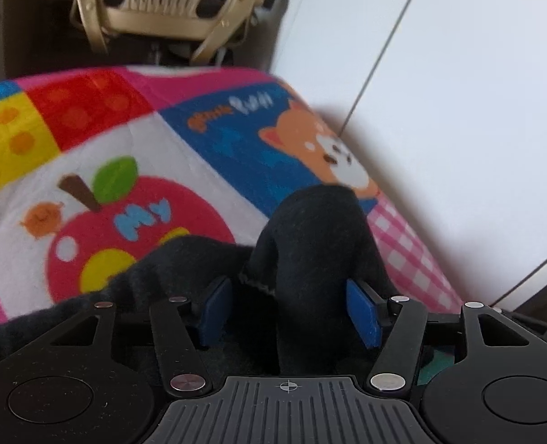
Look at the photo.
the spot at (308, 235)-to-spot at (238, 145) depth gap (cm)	15.1
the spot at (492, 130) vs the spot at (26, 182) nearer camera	spot at (26, 182)
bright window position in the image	Not in view.
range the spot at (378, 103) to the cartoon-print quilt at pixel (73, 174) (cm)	41.7
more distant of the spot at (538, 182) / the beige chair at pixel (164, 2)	beige chair at pixel (164, 2)
